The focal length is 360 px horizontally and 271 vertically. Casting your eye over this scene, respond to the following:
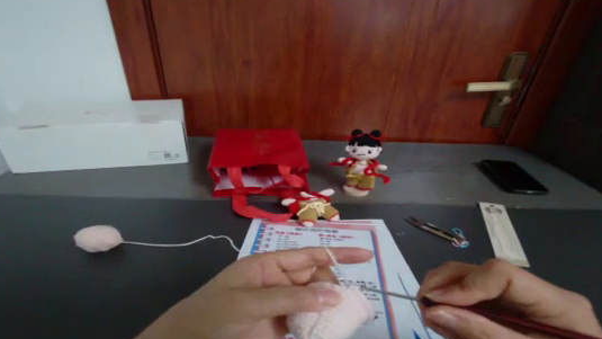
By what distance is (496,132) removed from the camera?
997 millimetres

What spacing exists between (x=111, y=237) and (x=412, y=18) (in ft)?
2.812

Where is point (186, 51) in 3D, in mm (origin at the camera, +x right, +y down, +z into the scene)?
(-279, -375, 876)

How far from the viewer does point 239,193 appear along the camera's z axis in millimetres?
620

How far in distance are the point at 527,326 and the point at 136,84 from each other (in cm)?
98.4

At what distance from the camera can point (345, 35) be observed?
86.4 centimetres

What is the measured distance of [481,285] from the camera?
163 millimetres

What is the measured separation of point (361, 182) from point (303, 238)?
0.706 ft

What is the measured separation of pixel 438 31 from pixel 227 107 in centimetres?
56.5

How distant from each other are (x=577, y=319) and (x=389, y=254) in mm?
338

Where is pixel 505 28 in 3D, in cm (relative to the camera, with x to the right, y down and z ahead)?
(47.0, -42.8, 86.0)

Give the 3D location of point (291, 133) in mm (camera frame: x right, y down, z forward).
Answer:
(-23, -99, 771)

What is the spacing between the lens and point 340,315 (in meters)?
0.184

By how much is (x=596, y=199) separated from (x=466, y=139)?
14.97 inches

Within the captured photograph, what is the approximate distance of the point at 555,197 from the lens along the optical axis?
2.245ft

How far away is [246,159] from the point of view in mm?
657

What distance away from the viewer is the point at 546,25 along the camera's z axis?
85.9 cm

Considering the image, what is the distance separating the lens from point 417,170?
2.713 ft
